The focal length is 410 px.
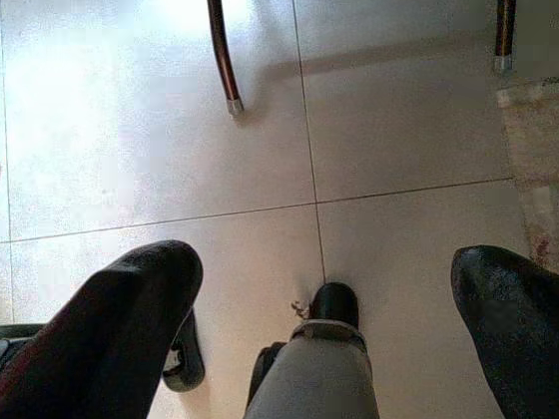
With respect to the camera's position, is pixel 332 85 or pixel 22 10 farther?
pixel 22 10

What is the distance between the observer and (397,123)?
2.046 feet

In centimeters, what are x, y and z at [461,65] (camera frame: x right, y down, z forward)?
(28.1, -22.3, 61.4)

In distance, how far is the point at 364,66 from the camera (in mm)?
638

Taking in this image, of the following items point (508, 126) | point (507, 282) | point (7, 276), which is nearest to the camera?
point (507, 282)

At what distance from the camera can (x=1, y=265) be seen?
0.752m

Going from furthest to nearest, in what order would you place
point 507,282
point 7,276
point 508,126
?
point 7,276 → point 508,126 → point 507,282

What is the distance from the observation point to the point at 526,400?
7.1cm

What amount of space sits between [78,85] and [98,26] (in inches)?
4.51

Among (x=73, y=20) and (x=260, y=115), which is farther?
(x=73, y=20)

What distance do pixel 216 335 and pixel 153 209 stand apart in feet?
0.781

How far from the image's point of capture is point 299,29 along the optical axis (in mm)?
664

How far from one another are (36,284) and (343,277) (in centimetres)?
54.8

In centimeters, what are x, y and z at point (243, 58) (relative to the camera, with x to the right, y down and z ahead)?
(-6.1, -25.3, 68.0)

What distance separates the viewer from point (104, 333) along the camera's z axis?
0.063 m

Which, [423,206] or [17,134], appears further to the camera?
[17,134]

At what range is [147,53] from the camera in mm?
724

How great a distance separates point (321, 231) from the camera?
632 millimetres

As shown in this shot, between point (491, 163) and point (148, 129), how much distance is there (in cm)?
56.6

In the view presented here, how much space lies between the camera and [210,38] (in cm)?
69.5

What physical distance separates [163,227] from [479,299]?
64.9 cm

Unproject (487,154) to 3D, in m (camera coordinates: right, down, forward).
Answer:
(0.318, -0.084, 0.604)
